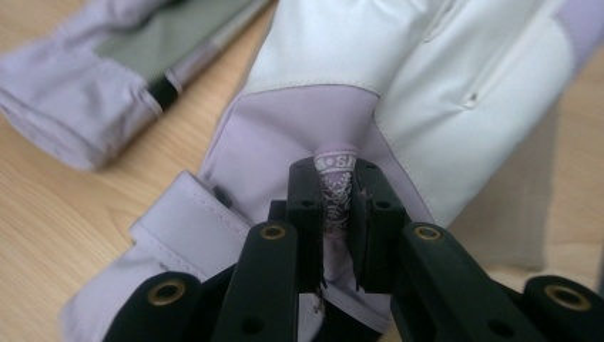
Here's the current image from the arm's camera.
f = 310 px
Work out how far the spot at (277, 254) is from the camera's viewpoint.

6.6 cm

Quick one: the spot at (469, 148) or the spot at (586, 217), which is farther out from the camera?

the spot at (586, 217)

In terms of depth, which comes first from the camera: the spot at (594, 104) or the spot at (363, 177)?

the spot at (363, 177)

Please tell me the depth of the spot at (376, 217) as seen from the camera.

7.6 cm

